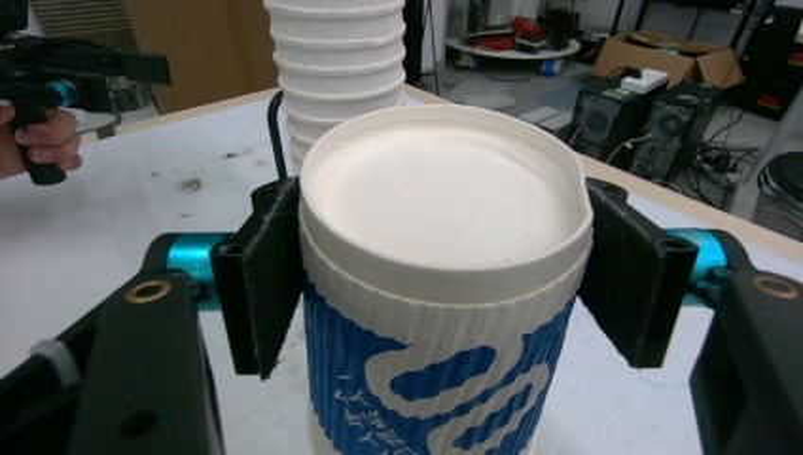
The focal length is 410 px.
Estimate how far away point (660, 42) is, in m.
2.358
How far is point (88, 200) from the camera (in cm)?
39.7
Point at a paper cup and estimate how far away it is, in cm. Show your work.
Pixel: (444, 213)
Endpoints: (308, 281), (581, 278)
Apparent size = √((581 - 308)² + (281 - 278)²) = 273 px
Real size ≈ 5.3 cm
Depth = focal length × real size / apparent size = 410 × 5.3 / 273 = 8.0 cm
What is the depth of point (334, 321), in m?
0.079
